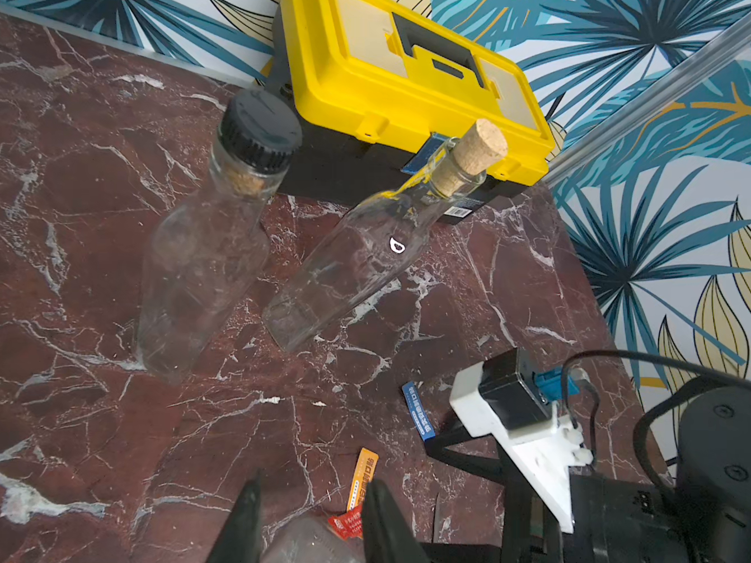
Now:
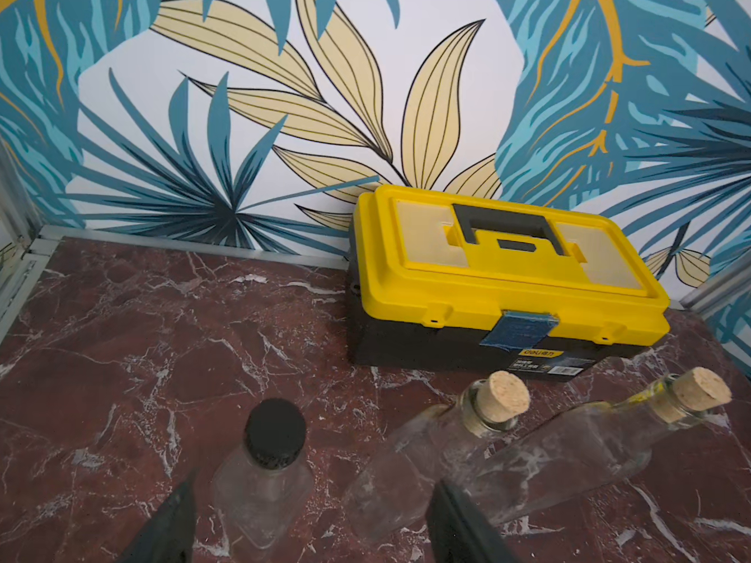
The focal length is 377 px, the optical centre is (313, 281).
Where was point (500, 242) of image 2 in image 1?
[434, 61]
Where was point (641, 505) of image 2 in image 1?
[494, 318]
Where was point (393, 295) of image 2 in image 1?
[332, 95]
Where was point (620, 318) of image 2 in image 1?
[517, 155]
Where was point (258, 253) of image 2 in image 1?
[148, 53]
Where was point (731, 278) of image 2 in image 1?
[574, 154]
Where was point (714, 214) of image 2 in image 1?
[582, 89]
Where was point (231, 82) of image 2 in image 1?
out of view
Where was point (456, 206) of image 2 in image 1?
[395, 16]
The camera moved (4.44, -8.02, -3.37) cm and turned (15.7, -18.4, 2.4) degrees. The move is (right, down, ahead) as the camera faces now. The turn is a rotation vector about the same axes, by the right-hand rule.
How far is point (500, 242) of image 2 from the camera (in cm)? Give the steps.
Same point in image 1: (434, 61)
Lens distortion: small, but non-square pixels can throw off triangulation
Depth ≈ 43.8 cm
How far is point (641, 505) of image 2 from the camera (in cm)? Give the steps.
Same point in image 1: (494, 318)
Lens distortion: small, but non-square pixels can throw off triangulation
Depth ≈ 46.4 cm
